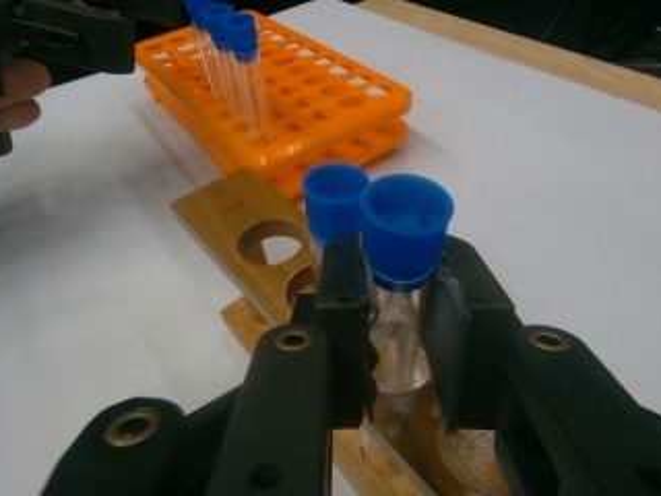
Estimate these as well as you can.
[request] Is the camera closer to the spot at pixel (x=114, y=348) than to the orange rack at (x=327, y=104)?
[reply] yes
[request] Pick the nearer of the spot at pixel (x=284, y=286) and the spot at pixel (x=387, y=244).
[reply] the spot at pixel (x=387, y=244)
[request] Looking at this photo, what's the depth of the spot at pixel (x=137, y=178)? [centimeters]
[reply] roughly 34.1cm
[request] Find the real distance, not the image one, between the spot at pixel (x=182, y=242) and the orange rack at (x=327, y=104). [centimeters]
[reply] roughly 12.9cm
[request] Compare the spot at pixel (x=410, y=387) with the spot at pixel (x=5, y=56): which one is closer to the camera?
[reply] the spot at pixel (x=410, y=387)
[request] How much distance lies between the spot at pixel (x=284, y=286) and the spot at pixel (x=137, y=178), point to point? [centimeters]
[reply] roughly 24.8cm
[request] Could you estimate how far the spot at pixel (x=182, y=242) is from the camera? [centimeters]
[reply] roughly 28.7cm
